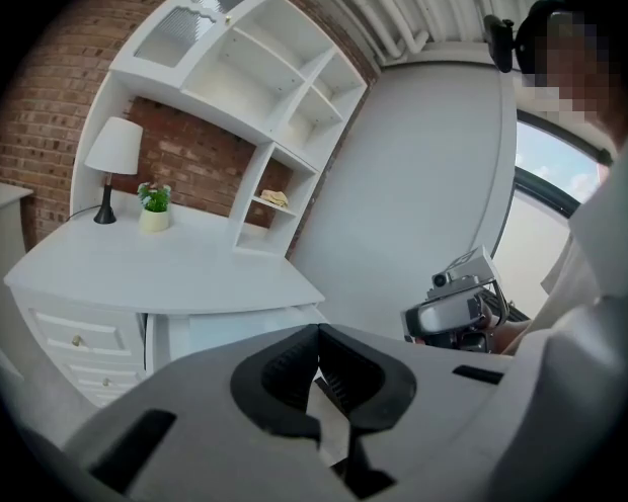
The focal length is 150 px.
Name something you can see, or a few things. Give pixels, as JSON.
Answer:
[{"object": "lamp", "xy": [115, 155]}, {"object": "potted plant", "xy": [152, 199]}]

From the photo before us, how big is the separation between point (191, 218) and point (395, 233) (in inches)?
41.89

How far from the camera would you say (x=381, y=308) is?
30.29 inches

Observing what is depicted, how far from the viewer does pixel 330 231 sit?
1.06 m

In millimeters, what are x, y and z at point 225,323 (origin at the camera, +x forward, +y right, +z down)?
(426, -283, 232)

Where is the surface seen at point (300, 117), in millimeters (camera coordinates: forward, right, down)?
(731, -82, -784)

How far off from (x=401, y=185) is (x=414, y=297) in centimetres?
61.1

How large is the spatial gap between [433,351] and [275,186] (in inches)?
40.64

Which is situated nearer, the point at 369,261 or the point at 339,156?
the point at 369,261

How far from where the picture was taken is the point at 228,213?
83.0 cm

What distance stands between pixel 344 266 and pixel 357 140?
95.8cm

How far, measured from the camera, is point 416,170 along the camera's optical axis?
27.82 inches

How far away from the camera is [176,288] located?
30.8 centimetres

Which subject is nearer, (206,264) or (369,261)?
(206,264)

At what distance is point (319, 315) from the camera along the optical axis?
0.59 m

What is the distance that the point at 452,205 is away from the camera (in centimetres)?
58.1

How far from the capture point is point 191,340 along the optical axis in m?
0.32

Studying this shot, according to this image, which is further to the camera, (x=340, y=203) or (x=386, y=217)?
(x=340, y=203)
